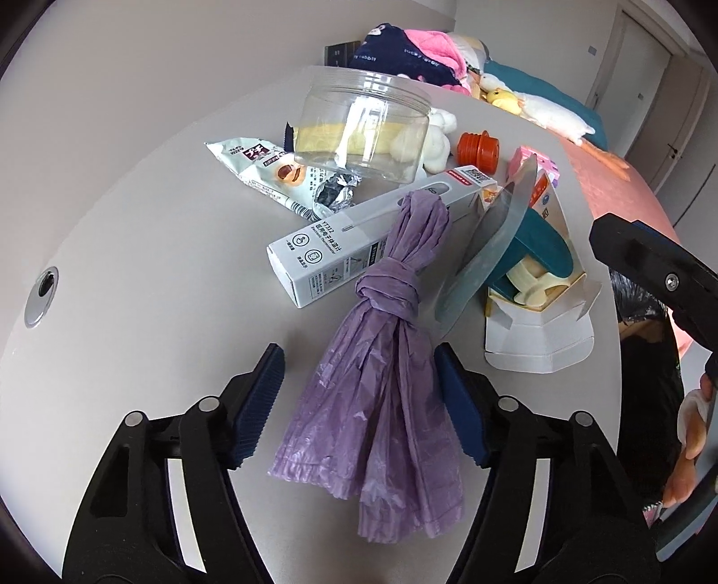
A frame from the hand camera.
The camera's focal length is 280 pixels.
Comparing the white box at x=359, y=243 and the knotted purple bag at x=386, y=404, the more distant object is the white box.
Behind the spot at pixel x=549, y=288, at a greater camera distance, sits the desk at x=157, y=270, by 3.4 cm.
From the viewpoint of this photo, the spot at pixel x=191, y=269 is 14.8 cm away.
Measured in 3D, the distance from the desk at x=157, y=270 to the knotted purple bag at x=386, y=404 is 16.1 cm.
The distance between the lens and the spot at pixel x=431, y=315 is 14.4 cm.
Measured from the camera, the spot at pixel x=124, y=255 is 14.9 cm away.
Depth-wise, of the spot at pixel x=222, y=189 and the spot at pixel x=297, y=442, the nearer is the spot at pixel x=297, y=442.
